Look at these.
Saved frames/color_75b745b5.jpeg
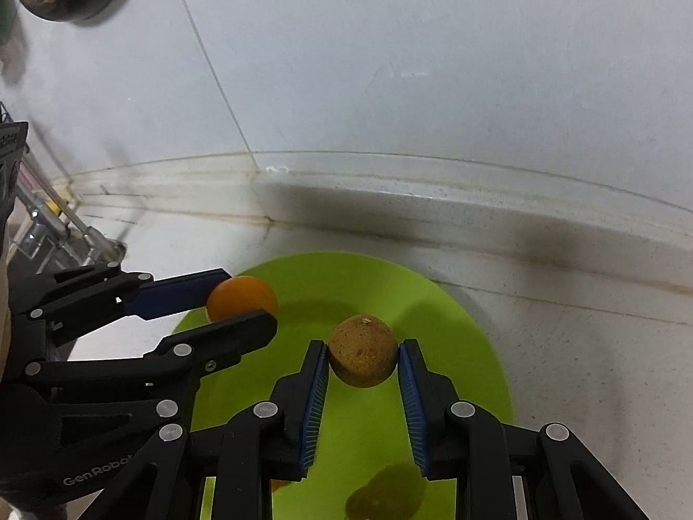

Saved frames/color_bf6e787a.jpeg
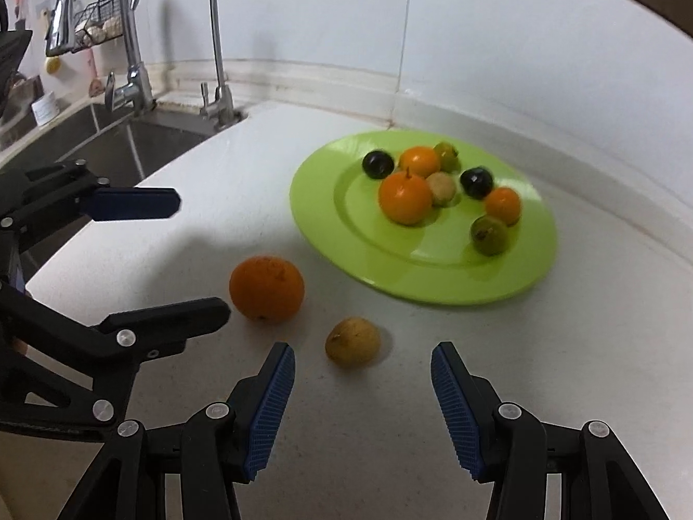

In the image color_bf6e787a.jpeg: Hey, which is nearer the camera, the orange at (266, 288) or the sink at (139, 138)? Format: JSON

{"value": "orange"}

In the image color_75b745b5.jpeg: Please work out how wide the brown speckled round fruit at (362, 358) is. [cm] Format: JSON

{"value_cm": 2.4}

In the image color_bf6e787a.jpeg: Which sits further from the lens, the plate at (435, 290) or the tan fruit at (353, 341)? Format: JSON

{"value": "plate"}

